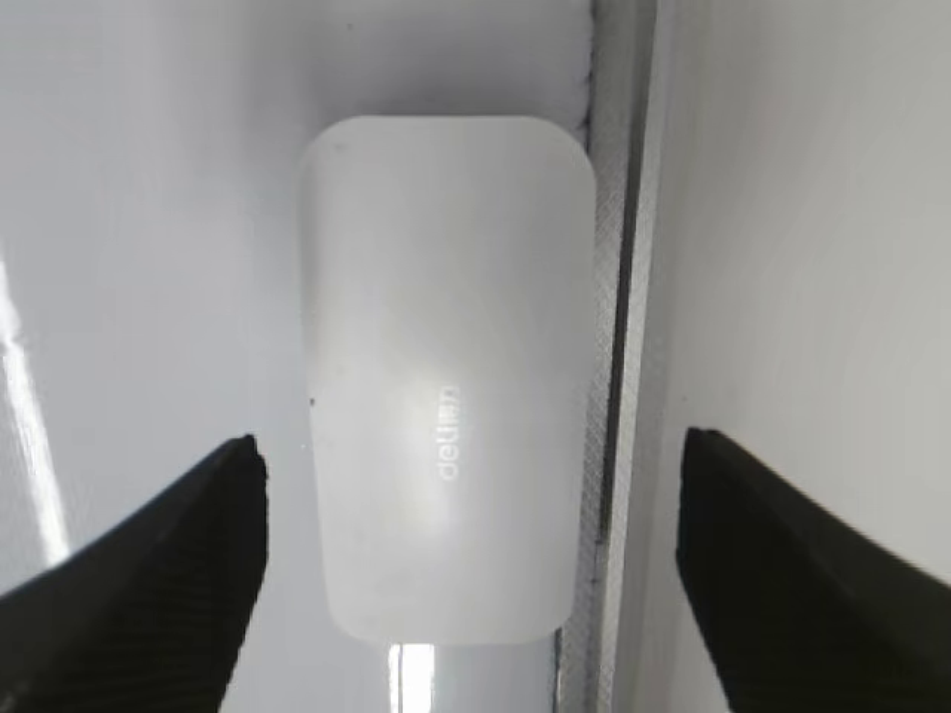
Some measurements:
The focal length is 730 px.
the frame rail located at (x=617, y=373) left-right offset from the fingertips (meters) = right 0.041
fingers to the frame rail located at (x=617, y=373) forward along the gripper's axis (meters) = 0.073
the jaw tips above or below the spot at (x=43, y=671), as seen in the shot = above
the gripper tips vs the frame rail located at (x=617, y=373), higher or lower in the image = lower
